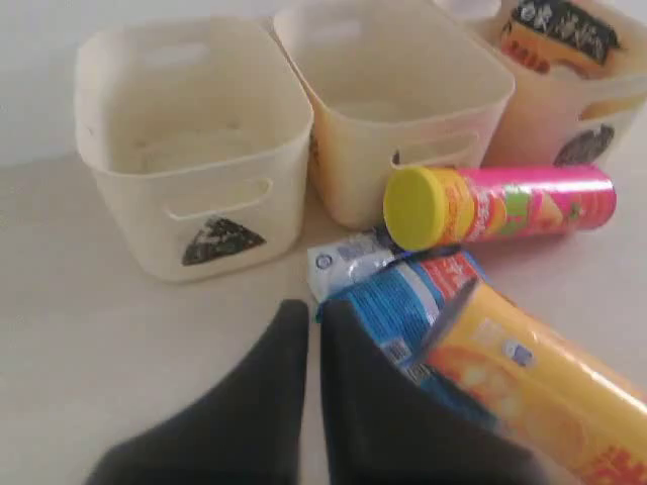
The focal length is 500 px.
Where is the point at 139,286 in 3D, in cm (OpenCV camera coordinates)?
(-14.2, 5.2, 38.9)

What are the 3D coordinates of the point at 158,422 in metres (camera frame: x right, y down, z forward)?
(-0.103, 0.128, 0.317)

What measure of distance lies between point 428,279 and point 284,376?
27.0cm

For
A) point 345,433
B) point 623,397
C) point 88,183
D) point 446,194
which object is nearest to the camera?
point 345,433

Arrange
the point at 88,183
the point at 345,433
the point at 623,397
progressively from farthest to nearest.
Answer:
1. the point at 88,183
2. the point at 623,397
3. the point at 345,433

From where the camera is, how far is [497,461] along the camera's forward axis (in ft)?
0.164

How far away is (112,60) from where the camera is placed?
41.8 centimetres

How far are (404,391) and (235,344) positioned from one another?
0.297 meters

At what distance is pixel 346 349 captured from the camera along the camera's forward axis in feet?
0.290

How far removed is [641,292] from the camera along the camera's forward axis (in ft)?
1.287

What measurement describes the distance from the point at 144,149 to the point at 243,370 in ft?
1.468

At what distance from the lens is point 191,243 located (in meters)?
0.348

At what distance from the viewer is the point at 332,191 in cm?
39.5

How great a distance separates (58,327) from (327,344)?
0.336m

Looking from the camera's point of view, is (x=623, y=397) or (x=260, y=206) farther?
(x=260, y=206)

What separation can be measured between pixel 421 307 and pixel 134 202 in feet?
0.627

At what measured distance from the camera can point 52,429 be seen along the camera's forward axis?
1.030 ft

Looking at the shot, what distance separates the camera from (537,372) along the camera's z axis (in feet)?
0.801

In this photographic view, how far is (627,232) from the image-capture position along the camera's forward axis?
438 mm

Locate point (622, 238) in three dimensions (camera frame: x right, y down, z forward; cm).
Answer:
(25.9, 1.6, 43.2)

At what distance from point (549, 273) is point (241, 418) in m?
0.391

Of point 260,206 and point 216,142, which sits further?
point 216,142

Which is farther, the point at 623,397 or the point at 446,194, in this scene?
the point at 446,194
